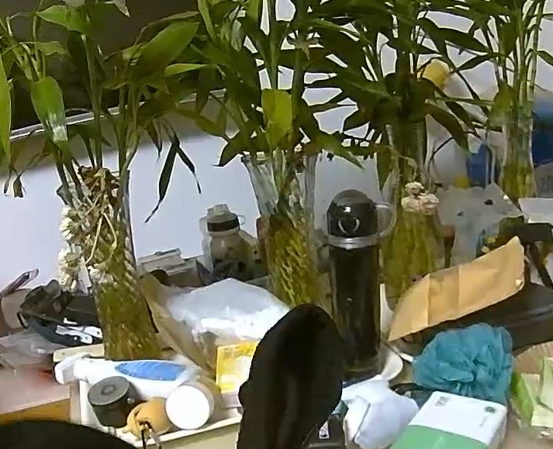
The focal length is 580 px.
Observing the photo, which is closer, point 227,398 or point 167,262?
point 227,398

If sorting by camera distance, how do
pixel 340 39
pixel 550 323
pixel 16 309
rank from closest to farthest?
pixel 550 323, pixel 340 39, pixel 16 309

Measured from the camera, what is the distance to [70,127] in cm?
70.4

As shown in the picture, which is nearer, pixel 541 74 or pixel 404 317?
pixel 404 317

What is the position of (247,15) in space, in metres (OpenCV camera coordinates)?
(-0.037, -0.285, 0.755)

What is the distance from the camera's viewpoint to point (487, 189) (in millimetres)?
1032

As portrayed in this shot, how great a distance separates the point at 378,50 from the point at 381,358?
0.472 m

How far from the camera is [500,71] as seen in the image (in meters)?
0.974

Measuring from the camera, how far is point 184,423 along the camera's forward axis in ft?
2.109

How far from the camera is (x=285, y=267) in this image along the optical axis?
85.4 cm

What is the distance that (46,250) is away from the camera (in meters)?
1.288

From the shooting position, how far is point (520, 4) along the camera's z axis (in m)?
0.896

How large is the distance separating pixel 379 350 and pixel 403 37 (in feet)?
1.594

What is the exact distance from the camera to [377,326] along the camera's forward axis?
748 millimetres

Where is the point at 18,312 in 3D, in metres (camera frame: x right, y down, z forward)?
(-0.508, 0.156, 1.061)

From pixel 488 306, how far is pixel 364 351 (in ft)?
0.595

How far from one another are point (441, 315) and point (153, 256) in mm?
725

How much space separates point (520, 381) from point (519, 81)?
565 mm

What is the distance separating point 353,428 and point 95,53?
1.760 ft

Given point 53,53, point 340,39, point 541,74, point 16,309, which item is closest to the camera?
point 53,53

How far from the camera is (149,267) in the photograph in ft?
4.053

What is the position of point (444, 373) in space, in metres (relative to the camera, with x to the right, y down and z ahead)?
(0.193, 0.164, 0.633)

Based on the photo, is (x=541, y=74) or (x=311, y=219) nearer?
(x=311, y=219)
